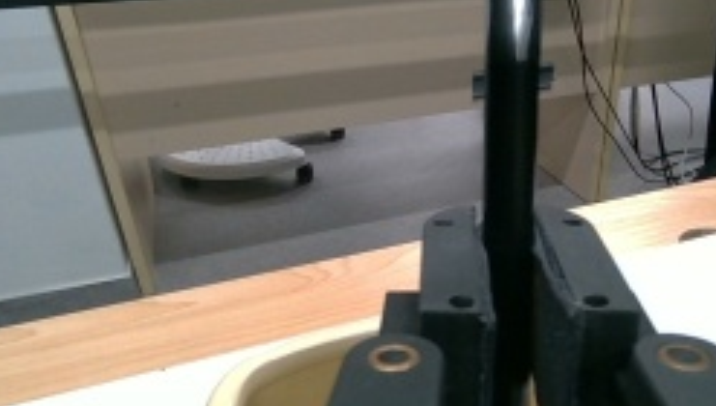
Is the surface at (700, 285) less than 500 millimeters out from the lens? Yes
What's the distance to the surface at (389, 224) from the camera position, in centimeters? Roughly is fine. About 167 centimeters
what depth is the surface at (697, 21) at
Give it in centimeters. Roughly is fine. About 151 centimeters
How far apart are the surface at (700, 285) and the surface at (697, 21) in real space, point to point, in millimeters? About 1449 millimeters
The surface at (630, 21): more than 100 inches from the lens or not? No
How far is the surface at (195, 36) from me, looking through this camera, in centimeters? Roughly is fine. About 126 centimeters
